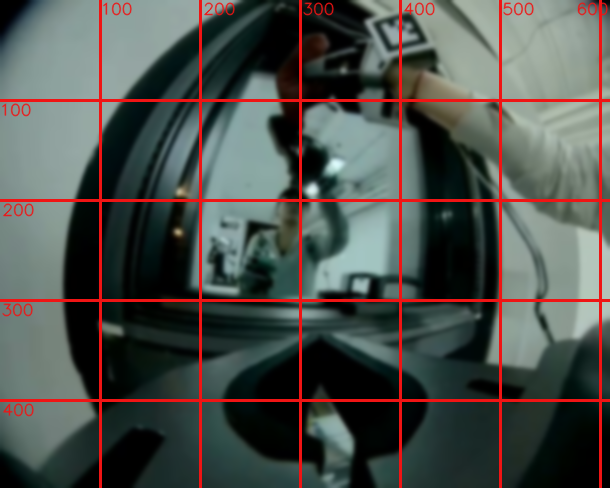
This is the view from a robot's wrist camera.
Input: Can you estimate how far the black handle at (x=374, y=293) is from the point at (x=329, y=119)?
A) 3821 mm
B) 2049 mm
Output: B)
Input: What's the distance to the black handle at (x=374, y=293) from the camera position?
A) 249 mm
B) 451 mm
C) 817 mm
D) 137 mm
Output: A)
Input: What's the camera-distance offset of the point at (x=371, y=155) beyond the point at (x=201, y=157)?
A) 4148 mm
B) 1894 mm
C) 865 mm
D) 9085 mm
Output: B)
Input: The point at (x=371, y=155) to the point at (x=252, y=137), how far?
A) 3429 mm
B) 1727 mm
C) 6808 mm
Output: B)
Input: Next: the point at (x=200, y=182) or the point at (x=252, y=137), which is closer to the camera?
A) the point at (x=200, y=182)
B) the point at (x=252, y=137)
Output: A)
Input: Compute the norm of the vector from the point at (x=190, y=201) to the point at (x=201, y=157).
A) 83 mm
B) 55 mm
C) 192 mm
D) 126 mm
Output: A)
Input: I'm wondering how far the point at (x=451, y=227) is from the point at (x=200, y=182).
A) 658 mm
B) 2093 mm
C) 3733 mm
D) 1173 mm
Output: A)
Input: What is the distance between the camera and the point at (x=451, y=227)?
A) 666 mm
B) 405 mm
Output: B)
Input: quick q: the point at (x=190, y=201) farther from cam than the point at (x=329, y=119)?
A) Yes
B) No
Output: B)
